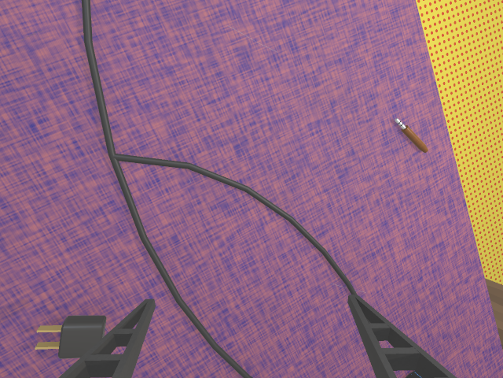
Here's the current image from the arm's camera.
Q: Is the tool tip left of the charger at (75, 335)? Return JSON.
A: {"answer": false}
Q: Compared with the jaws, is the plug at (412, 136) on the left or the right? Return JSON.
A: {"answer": "right"}
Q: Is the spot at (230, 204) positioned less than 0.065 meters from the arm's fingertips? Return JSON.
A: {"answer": false}
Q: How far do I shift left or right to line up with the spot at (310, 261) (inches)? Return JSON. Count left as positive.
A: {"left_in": -2.3}
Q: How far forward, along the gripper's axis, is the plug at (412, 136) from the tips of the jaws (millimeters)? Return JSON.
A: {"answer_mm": 189}
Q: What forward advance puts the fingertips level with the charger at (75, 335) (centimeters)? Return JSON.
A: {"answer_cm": 5.6}
